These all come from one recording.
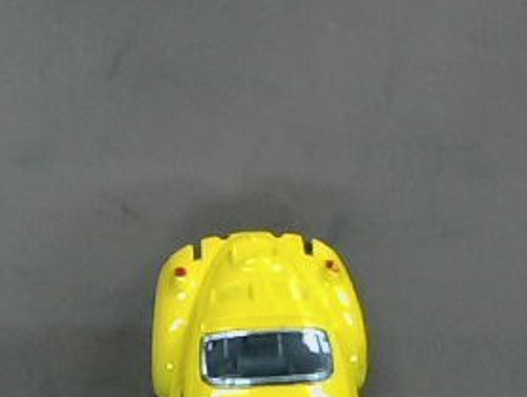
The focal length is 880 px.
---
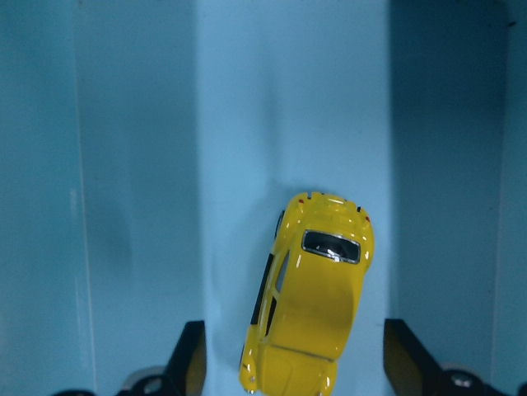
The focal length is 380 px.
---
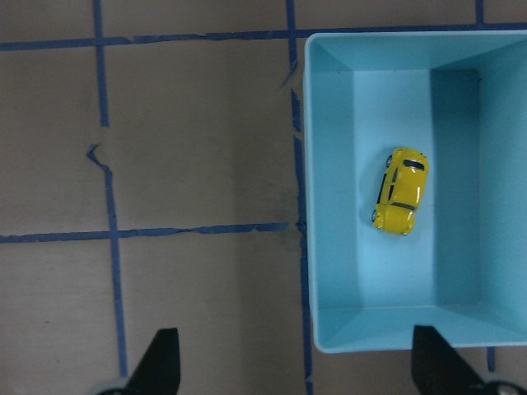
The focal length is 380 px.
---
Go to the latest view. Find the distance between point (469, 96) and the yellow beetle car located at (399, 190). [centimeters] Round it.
16

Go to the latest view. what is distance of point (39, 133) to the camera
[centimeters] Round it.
47

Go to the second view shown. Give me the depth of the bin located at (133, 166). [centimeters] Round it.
19

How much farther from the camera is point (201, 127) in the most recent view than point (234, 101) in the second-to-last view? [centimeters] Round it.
28

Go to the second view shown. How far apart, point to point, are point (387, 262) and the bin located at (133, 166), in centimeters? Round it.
14

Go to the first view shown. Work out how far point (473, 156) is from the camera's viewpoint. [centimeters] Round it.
20

